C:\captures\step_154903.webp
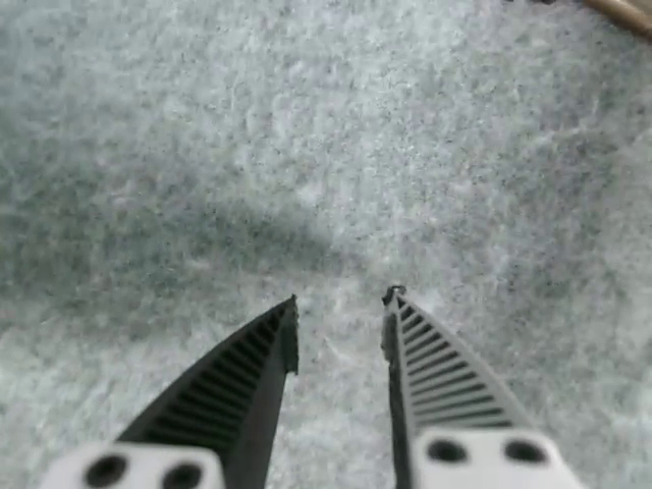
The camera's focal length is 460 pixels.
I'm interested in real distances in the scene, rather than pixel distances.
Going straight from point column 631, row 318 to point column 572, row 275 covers 2.8 centimetres.
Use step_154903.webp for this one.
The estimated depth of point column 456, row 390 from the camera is 8.8 centimetres.
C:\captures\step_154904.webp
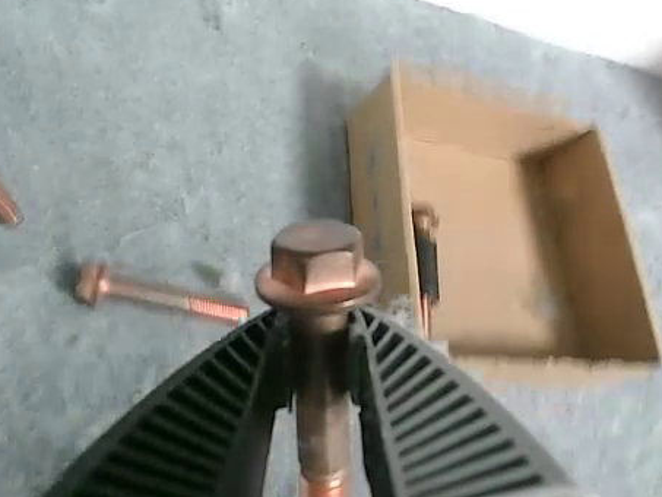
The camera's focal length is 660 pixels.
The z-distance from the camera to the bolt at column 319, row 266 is 11.1 centimetres.
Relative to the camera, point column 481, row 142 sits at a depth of 41.2 centimetres.
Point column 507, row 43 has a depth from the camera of 48.5 centimetres.
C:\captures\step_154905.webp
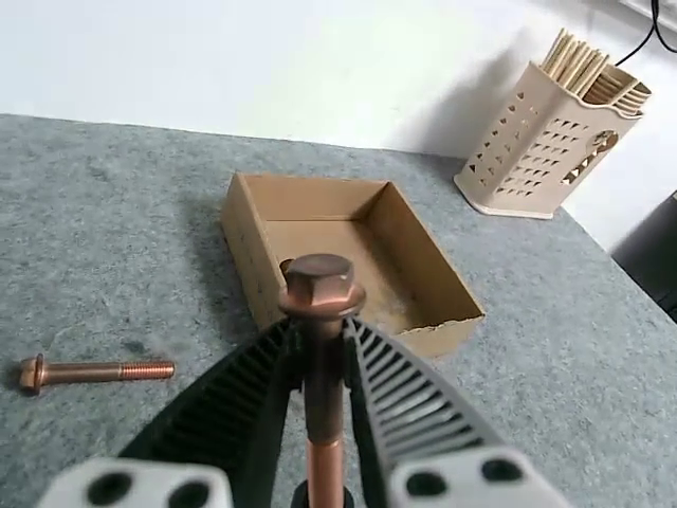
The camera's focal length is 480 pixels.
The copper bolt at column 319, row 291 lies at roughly 10.8 centimetres from the camera.
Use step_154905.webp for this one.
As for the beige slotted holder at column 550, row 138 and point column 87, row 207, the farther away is the beige slotted holder at column 550, row 138.
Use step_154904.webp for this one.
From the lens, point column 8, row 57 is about 31.2 centimetres away.
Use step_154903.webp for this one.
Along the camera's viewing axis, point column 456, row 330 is 15.5 centimetres out.
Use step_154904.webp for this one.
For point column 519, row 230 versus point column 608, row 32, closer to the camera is point column 519, row 230.
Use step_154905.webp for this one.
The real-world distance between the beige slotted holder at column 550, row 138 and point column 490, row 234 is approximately 11.7 centimetres.
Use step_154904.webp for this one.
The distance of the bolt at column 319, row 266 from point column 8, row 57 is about 26.8 centimetres.
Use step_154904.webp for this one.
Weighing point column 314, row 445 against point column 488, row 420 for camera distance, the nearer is point column 488, row 420.
